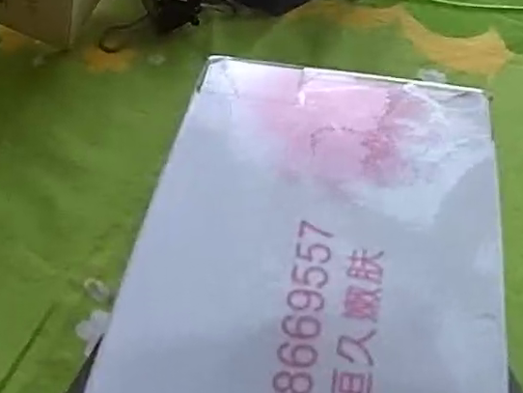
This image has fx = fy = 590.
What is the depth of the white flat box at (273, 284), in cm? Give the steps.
Real size ≈ 6.5 cm
Edges: (126, 267), (505, 312)
Apparent size = sqrt((505 - 126)^2 + (312 - 267)^2) = 382 px
Depth = focal length * real size / apparent size = 590 * 6.5 / 382 = 10.0 cm
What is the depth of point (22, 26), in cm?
18.5
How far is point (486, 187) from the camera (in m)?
0.111
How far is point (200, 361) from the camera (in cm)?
8.8
